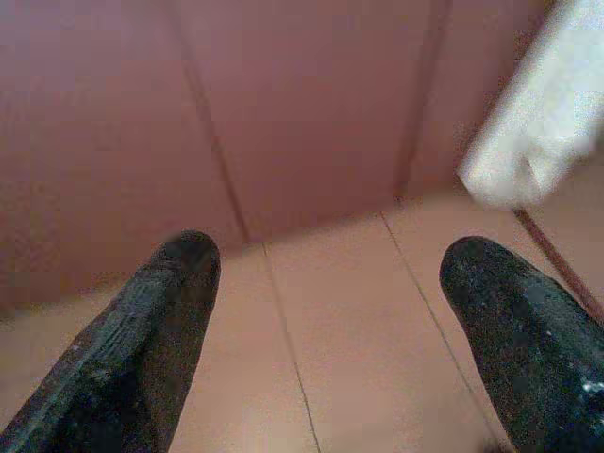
Out of the point at x=242, y=229 and the point at x=508, y=431, the one further from the camera is the point at x=242, y=229.
The camera sees the point at x=433, y=87 at a depth of 575 mm.
The point at x=555, y=323 has a depth from the camera of 63 mm.
